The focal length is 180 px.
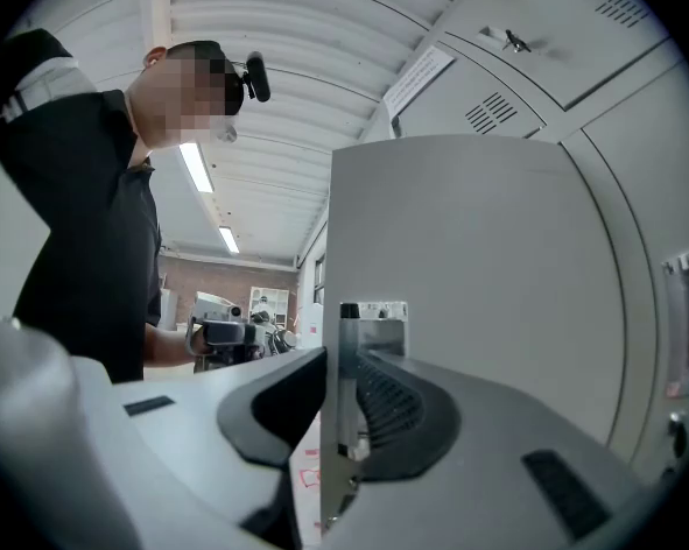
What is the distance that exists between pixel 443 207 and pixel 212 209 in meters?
3.491

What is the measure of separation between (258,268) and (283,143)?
12.704 feet

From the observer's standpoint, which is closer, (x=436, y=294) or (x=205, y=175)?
(x=436, y=294)

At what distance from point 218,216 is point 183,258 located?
2.282 m

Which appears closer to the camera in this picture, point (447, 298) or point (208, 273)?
point (447, 298)

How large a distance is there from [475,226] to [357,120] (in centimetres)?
192.6

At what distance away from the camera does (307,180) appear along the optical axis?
2163 mm

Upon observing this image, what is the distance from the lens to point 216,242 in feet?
12.345

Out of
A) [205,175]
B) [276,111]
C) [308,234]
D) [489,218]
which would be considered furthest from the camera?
[308,234]

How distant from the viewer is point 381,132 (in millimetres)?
1297

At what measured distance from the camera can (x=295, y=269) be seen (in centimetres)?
497.5

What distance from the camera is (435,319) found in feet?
0.343

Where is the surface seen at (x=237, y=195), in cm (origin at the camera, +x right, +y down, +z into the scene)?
(-167.4, -122.2, 233.8)

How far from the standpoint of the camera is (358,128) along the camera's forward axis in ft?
4.736

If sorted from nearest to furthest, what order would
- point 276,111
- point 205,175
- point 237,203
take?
point 276,111 < point 205,175 < point 237,203

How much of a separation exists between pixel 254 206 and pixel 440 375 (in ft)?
10.706

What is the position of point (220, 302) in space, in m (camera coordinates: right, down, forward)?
(-0.206, 0.048, 0.259)

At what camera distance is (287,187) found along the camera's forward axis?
2.272 metres

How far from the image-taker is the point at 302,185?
7.455ft

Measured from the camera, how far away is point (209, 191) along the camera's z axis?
65.62 inches

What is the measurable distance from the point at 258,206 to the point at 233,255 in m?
2.382

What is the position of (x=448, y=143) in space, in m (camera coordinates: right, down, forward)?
(0.083, -0.104, 0.107)

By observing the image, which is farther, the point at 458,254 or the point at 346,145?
the point at 346,145
